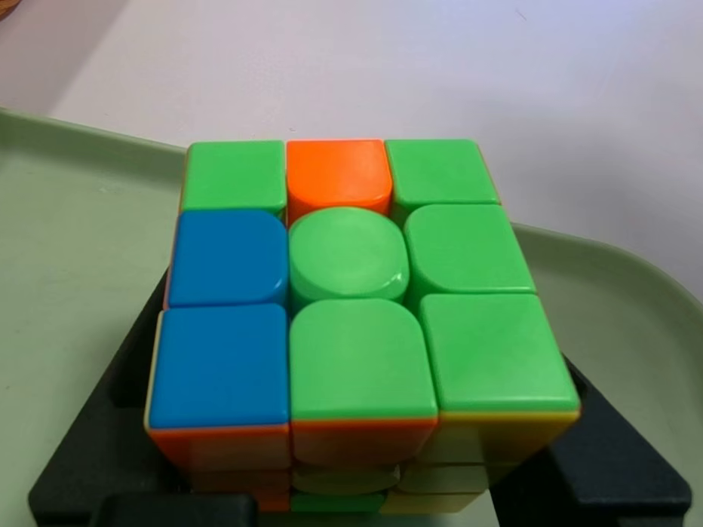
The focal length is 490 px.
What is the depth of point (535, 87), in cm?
24.1
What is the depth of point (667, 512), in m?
0.066
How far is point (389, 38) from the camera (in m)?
0.246
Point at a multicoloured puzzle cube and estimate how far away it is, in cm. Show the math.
Location: (360, 387)
Endpoints: (158, 326), (549, 326)
Span in the image = 549 − 158 = 391 px
Real span ≈ 5.7 cm
Distance from the camera = focal length × real span ÷ span in the image = 490 × 5.7 ÷ 391 = 7.1 cm
